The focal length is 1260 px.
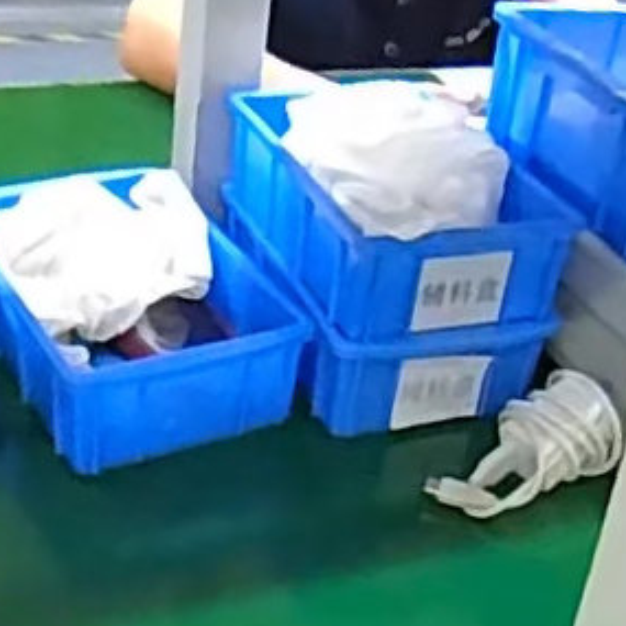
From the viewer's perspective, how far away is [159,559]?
696 millimetres

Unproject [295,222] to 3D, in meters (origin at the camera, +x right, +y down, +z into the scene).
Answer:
(-0.009, -0.049, 0.689)

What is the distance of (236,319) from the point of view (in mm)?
701

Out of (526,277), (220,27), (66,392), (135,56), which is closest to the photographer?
(66,392)

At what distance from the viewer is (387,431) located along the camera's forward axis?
26.67 inches

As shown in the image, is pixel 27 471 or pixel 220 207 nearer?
pixel 27 471

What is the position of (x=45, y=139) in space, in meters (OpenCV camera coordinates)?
(-0.218, -0.141, 1.032)

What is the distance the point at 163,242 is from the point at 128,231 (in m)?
0.021

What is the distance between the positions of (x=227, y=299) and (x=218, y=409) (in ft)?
0.276

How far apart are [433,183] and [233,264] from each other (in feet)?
0.394

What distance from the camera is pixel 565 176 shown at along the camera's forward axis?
0.727m

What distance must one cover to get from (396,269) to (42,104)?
1.676 ft

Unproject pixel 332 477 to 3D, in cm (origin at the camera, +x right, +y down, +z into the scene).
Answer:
(1.1, 9.0, 68.9)

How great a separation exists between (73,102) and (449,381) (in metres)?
0.499

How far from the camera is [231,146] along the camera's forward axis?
2.465 feet

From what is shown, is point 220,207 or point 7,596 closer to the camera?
point 7,596

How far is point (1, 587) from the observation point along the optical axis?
0.688 m

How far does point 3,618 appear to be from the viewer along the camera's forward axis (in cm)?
69.0

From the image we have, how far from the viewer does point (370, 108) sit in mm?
740

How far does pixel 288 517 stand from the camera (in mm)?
696

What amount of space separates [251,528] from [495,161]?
24.4 centimetres

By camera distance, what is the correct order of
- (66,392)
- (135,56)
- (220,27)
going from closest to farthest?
(66,392)
(220,27)
(135,56)

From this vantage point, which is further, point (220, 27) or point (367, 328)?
point (220, 27)
